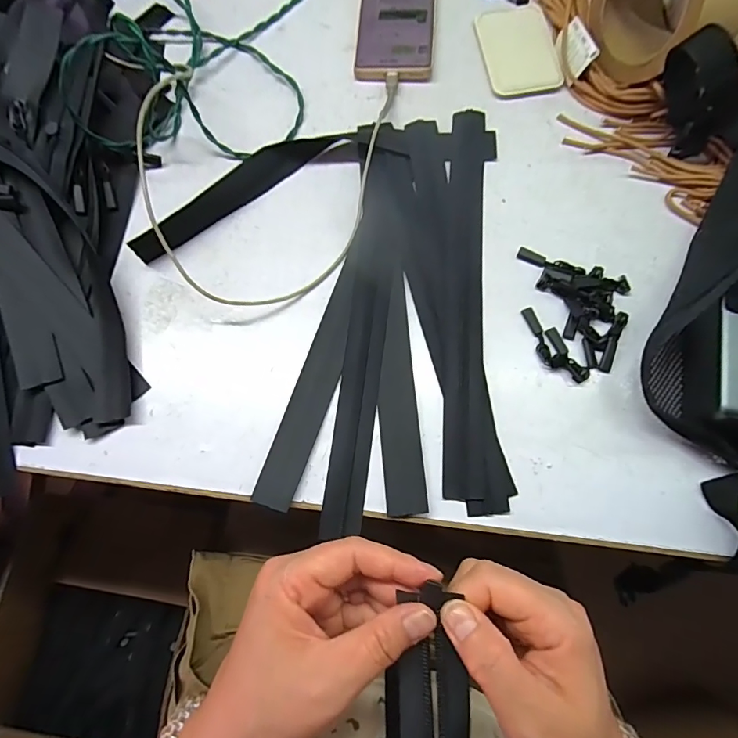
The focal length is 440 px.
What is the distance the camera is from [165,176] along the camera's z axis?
1.401 ft

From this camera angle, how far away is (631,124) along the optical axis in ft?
1.39

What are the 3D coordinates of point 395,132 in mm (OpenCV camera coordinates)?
(25, -217, 429)

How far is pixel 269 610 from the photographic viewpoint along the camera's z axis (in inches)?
8.10

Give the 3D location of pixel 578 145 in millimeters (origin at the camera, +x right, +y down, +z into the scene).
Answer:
(191, -201, 420)

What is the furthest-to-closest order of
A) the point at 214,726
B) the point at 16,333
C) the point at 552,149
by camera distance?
1. the point at 552,149
2. the point at 16,333
3. the point at 214,726

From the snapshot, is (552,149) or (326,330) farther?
(552,149)

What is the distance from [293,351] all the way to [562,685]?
0.28 m

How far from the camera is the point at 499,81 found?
1.451ft

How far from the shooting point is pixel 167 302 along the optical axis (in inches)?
15.14

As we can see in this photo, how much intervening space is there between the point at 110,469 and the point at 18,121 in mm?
305

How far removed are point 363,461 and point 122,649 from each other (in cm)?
62.7

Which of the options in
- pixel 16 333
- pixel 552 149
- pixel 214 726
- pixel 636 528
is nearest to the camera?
pixel 214 726

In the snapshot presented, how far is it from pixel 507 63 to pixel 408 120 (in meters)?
0.11

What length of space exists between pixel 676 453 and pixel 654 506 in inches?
1.77

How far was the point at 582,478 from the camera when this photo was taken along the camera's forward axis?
33.2cm

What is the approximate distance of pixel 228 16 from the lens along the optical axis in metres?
0.48

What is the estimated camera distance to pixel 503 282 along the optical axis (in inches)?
15.01

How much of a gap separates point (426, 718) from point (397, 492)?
0.15 metres

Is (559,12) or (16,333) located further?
(559,12)

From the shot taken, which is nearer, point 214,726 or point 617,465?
point 214,726

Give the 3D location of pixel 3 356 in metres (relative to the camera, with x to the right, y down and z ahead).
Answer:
(-0.293, -0.008, 0.357)

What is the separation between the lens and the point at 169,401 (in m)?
0.36
